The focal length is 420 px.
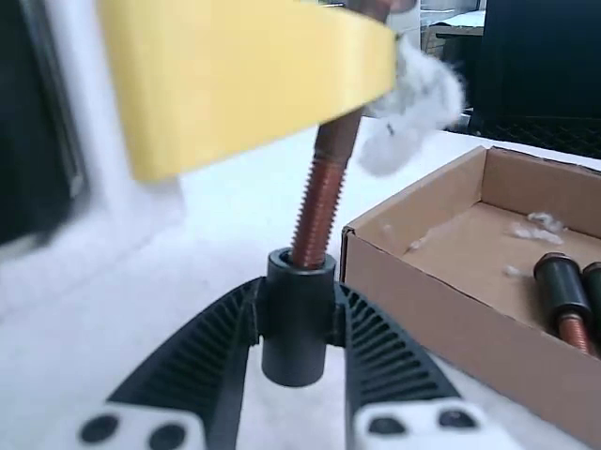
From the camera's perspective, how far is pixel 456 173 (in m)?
0.27

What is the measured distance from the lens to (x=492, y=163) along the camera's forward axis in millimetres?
291

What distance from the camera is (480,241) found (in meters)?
0.25

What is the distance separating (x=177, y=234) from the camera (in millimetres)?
270

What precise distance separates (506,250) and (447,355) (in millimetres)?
89

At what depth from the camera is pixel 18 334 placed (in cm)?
19.8

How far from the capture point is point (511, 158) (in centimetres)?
28.1

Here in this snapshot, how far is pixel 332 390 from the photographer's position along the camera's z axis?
0.17m

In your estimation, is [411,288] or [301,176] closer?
[411,288]

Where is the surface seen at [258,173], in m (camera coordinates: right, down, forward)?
(-0.041, -0.042, 0.347)

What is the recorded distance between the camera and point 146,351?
18.9 cm

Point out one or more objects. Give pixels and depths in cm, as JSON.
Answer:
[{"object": "short black sleeve", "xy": [296, 347], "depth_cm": 12.0}]

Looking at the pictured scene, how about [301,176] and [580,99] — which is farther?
[580,99]

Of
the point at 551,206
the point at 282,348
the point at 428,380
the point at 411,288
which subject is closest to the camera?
the point at 428,380

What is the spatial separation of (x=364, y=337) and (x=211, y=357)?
35 mm

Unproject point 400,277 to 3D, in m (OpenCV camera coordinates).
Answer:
(0.040, 0.023, 0.185)

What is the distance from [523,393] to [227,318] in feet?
0.41
